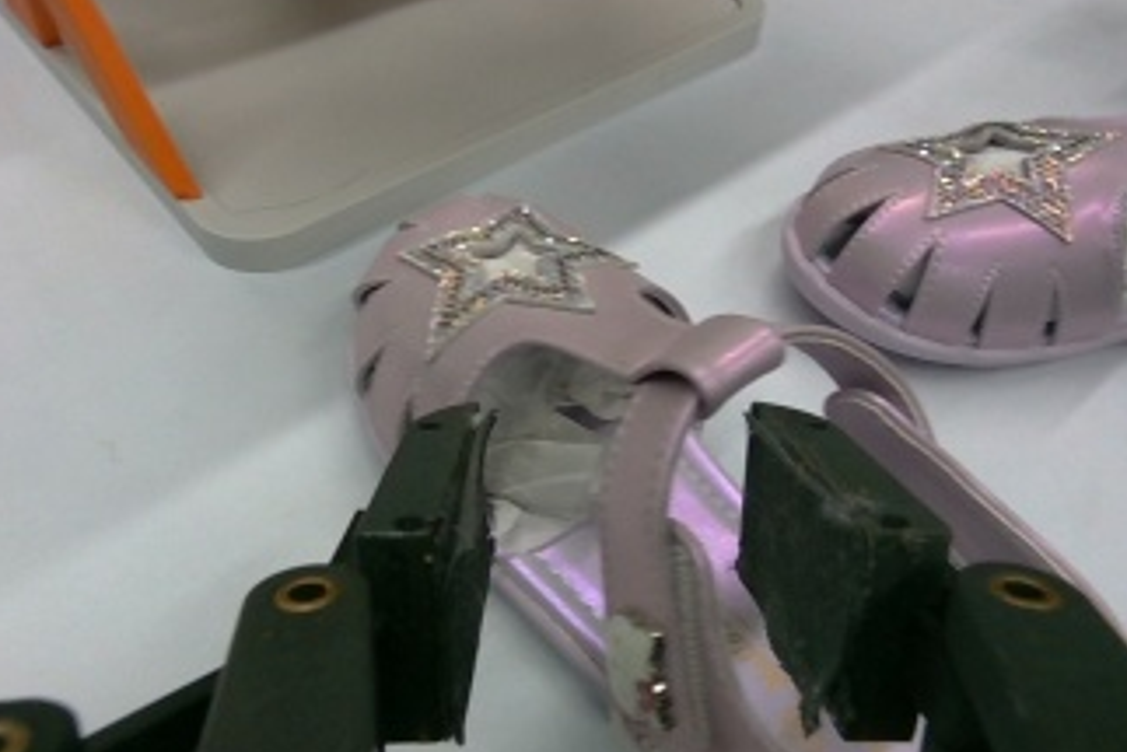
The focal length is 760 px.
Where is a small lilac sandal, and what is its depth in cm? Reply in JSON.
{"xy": [985, 250], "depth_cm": 17.7}
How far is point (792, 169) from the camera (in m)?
0.258
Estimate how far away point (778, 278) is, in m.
0.226
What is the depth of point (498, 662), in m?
0.153
